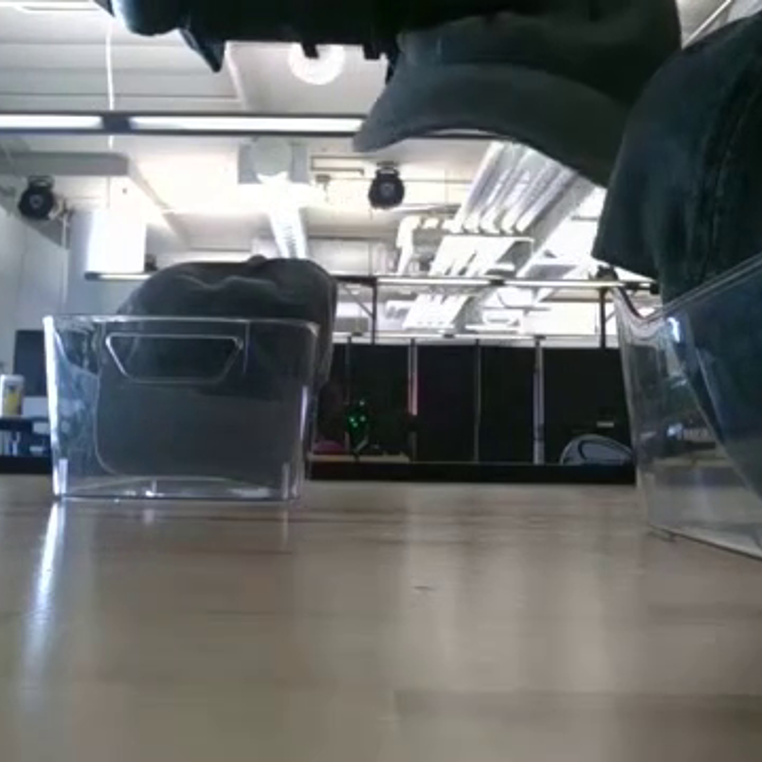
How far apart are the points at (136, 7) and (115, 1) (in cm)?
1.8
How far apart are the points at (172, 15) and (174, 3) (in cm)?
1.2
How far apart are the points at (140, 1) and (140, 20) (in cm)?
2.0
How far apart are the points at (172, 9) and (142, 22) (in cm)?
2.2
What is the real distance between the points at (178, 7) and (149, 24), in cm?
2.3
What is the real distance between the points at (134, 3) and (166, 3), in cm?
2.0
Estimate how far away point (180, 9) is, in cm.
46.7
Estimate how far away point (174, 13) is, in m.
0.465
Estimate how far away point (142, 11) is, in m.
0.452
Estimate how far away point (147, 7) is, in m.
0.447
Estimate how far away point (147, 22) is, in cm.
46.3
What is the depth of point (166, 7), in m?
0.453
